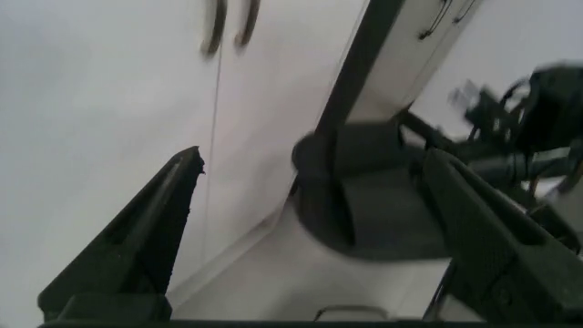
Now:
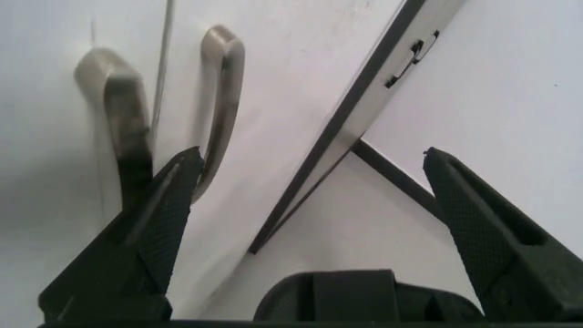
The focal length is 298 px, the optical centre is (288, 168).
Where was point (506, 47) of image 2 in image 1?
out of view
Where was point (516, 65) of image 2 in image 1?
out of view
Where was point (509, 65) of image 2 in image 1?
out of view
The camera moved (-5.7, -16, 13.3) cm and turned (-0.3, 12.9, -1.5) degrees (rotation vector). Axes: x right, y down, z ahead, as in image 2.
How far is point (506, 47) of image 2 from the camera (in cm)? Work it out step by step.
In image 1: out of view, so can't triangulate
Estimated depth ≈ 78.7 cm
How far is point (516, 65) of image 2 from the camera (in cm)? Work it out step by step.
In image 1: out of view, so can't triangulate
Estimated depth ≈ 79.2 cm
